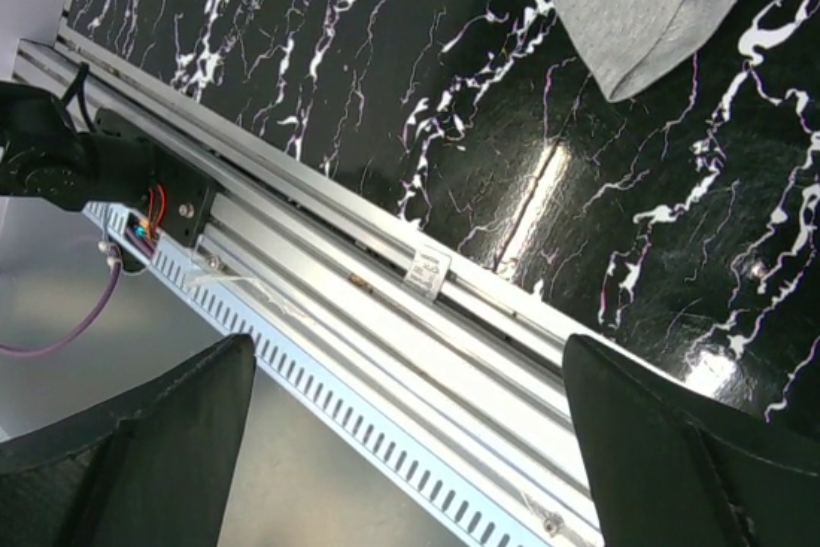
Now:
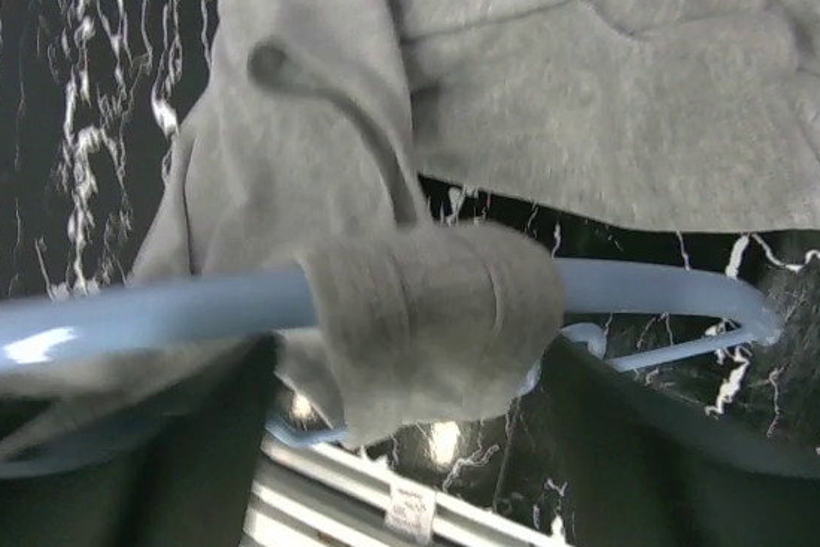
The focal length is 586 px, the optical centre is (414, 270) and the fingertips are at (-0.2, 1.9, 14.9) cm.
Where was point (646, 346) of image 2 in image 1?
[644, 151]
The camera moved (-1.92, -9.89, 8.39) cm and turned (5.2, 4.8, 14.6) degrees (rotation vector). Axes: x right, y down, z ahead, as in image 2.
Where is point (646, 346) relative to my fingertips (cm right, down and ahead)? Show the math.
In image 1: (644, 151)
Lens distortion: small
With the camera's turn undone = (644, 151) rotated by (-5.2, -4.8, -14.6) degrees = (557, 162)
Disparity in y = 162 - 346 = -184 px
Pixels from centre = 162 - 270 = -108 px
Depth = (focal length * move down - pixels from centre * move ahead) / disparity = (586 * (-9.89) - (-108) * 8.39) / (-184) = (-5795.54 - (-906.12)) / (-184) = -4889.42 / (-184) = 26.6 cm
Right of the camera = (x - centre x) * depth / focal length = (646 - 414) * 26.6 / 586 = 10.5 cm
Down from the camera = (y - centre y) * depth / focal length = (346 - 270) * 26.6 / 586 = 3.4 cm
From the fingertips = (right, down, depth) - fingertips = (10.5, 3.4, 26.6) - (-0.2, 1.9, 14.9) = (10.7, 1.5, 11.7) cm
If I closed now, would that point be between the fingertips? no
